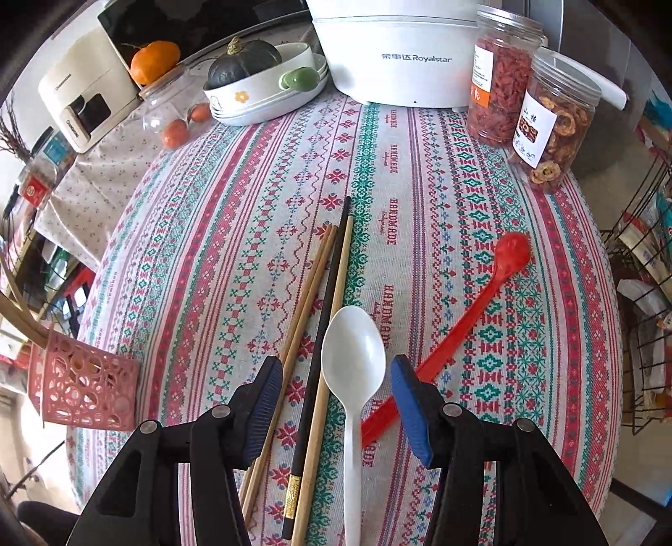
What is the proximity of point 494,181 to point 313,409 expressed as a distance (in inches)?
8.68

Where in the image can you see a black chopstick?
(332, 277)

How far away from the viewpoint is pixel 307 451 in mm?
127

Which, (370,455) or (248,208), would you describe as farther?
(248,208)

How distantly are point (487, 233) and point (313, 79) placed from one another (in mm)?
216

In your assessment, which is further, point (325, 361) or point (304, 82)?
point (304, 82)

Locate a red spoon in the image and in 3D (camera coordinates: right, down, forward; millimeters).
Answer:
[462,324], at (74, 17, 140)

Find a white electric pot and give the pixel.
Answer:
(395, 51)

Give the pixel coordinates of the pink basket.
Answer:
(84, 387)

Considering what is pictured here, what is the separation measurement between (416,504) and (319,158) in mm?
277

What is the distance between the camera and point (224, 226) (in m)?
0.209

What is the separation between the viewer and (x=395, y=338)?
14.7 centimetres

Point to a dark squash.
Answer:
[245,63]

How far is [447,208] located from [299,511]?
0.226m

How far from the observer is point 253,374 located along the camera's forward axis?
0.155 m

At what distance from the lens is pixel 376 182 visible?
193 mm

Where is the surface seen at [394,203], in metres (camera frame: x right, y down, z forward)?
(0.042, -0.069, 0.182)

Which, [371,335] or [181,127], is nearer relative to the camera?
[371,335]

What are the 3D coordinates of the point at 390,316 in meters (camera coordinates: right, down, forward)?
(0.032, 0.013, 0.153)

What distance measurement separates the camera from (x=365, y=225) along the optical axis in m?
0.180

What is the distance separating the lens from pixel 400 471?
116 mm

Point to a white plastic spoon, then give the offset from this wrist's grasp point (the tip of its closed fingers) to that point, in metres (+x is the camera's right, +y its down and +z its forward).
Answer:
[354, 349], offset (0.008, -0.008, 0.006)

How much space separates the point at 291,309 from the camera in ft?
0.547
